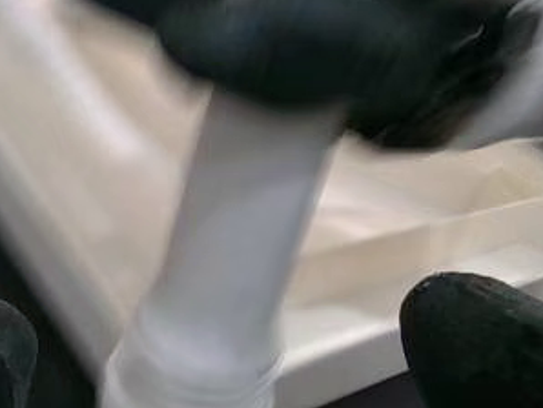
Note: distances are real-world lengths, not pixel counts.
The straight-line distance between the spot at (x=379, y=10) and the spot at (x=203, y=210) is 65 millimetres.
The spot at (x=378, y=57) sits 160 millimetres from the camera.
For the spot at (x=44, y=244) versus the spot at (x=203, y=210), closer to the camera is the spot at (x=203, y=210).
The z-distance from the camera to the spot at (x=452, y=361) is 92 millimetres.
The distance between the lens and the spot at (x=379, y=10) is 161 millimetres.
